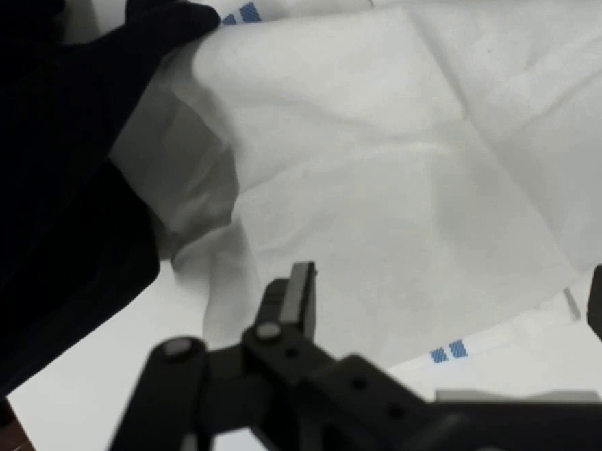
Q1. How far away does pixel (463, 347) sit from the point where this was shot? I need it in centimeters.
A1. 29.7 cm.

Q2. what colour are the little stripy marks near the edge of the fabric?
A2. blue

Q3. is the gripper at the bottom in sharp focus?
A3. no, the gripper at the bottom looks rather blurry.

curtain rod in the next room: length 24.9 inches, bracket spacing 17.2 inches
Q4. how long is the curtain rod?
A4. 24.9 inches

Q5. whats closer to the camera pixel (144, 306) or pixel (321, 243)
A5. Pixel (321, 243).

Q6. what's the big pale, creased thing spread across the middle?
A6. a white cloth

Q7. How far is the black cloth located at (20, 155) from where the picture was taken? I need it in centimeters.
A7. 21.6 cm.

